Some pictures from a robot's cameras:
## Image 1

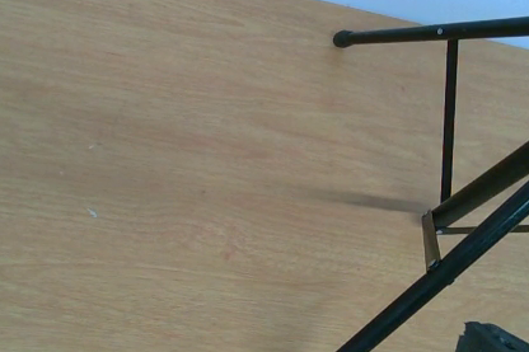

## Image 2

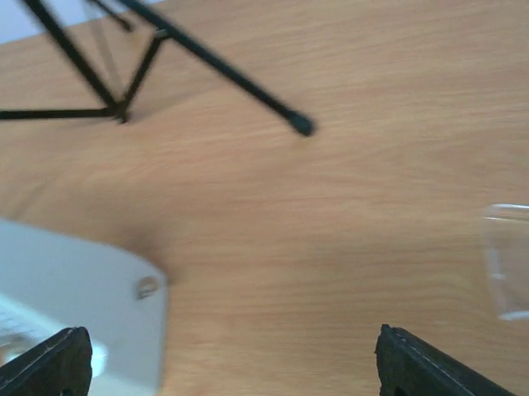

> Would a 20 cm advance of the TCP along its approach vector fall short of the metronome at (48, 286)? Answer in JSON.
{"estimate": false}
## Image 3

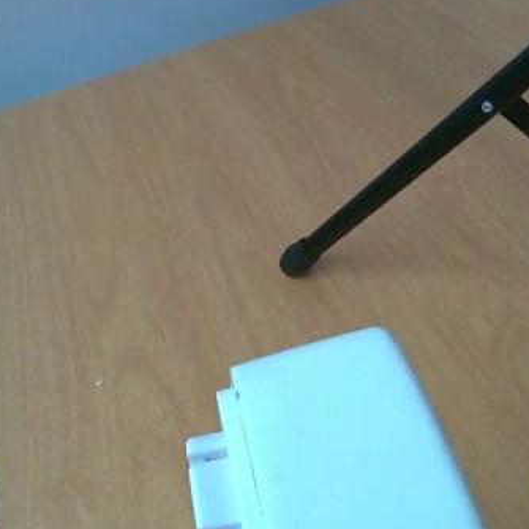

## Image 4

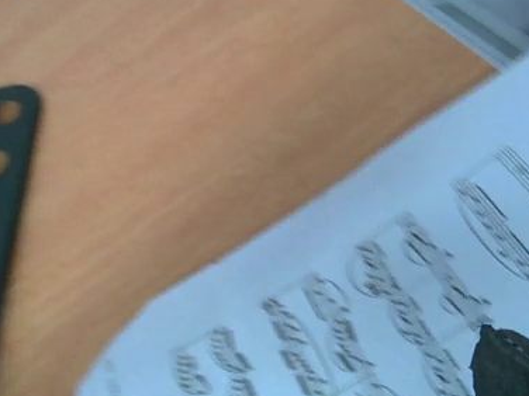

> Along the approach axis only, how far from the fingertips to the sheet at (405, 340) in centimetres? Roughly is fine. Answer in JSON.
{"estimate_cm": 8}
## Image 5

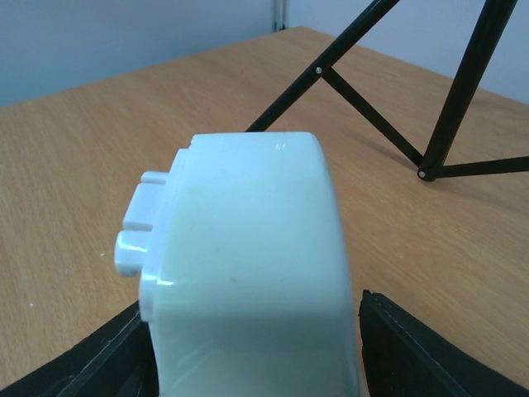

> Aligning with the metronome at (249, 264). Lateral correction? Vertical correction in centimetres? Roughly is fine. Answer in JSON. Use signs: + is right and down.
{"right_cm": 0, "down_cm": -3}
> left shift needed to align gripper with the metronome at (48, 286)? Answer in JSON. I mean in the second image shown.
{"estimate": true}
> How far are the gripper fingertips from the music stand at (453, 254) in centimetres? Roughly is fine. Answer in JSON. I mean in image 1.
{"estimate_cm": 23}
